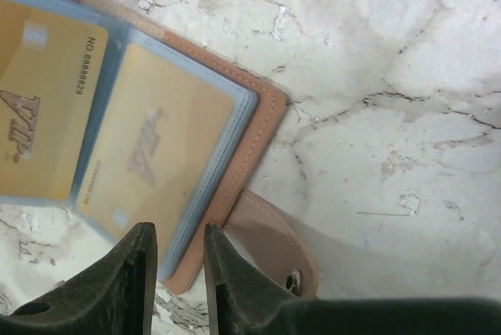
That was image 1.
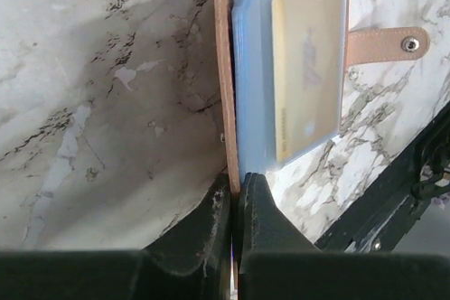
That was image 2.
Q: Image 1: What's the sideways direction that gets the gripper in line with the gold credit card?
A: left
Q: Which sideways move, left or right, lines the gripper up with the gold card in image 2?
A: right
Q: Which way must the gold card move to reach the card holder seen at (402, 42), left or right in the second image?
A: right
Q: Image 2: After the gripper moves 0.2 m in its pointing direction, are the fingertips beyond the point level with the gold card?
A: Yes
